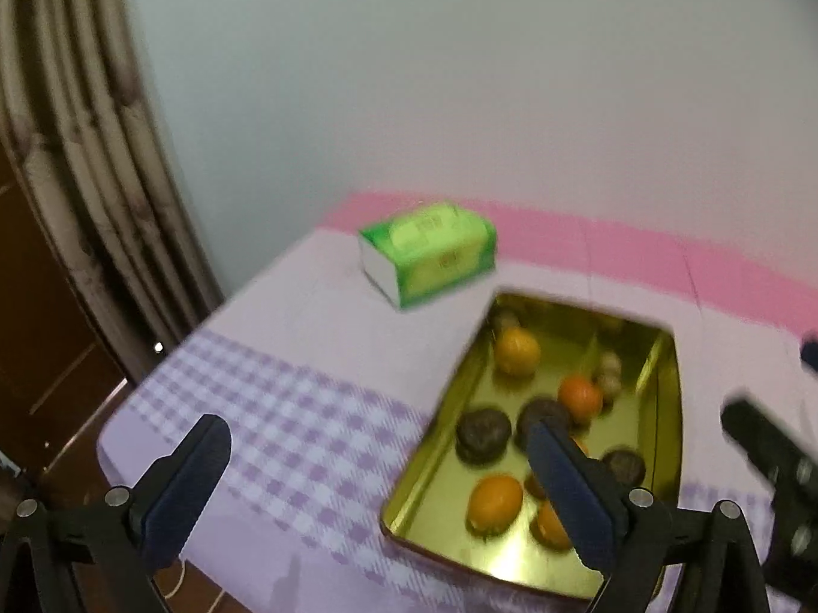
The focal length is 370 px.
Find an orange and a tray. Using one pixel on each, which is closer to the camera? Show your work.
Orange: pixel (517, 351), depth ≈ 28.6 cm
Tray: pixel (424, 513), depth ≈ 22.3 cm
Compare the depths: 22.3 < 28.6
Closer: tray
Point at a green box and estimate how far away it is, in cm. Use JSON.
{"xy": [417, 254], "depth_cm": 36.6}
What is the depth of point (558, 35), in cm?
34.1
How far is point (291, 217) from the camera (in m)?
0.817
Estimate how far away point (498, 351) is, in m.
0.299
